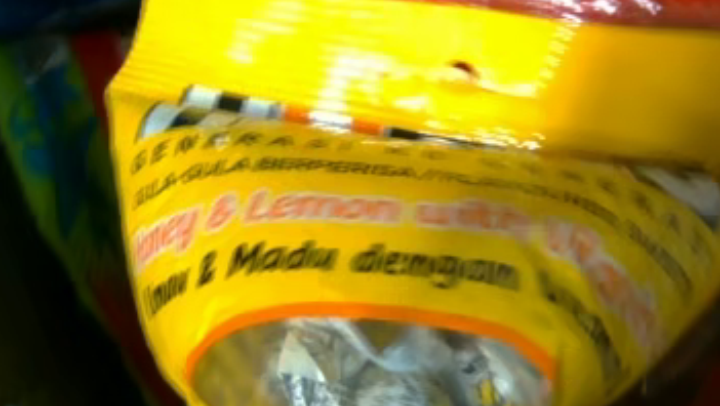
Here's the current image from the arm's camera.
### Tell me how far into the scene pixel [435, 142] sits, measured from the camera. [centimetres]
9.6 centimetres

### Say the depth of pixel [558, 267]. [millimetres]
80 millimetres

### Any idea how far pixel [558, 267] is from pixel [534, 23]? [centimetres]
3.6 centimetres

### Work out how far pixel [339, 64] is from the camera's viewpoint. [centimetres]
9.8 centimetres

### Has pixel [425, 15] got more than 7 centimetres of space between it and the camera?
Yes

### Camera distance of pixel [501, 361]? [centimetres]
7.3 centimetres

